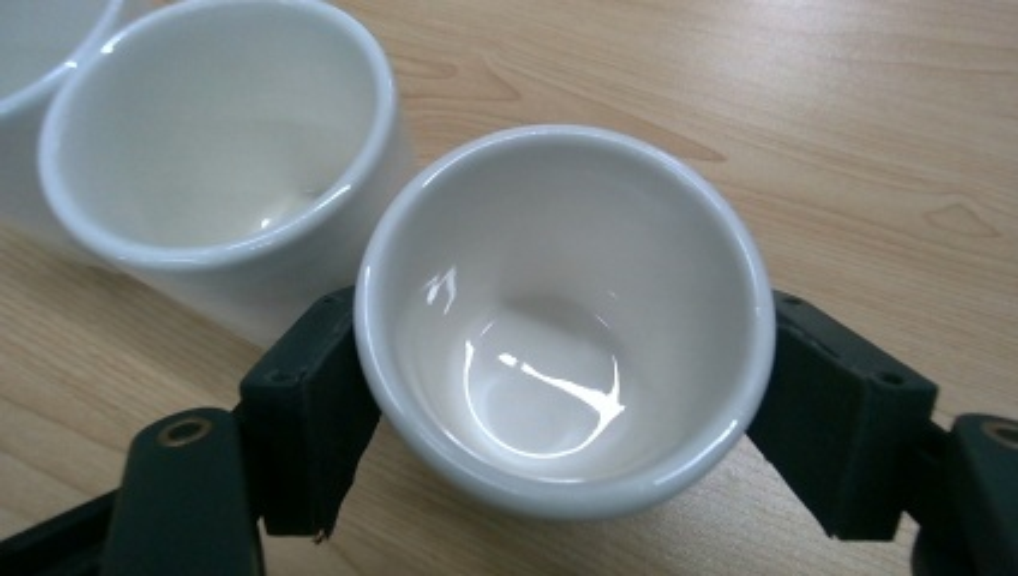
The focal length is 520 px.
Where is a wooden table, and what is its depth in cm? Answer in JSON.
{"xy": [843, 109], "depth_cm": 17.9}
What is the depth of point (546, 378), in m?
0.100
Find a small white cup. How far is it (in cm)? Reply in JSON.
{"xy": [565, 325], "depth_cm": 10.4}
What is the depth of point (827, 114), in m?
0.178
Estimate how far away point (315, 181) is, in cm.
14.6
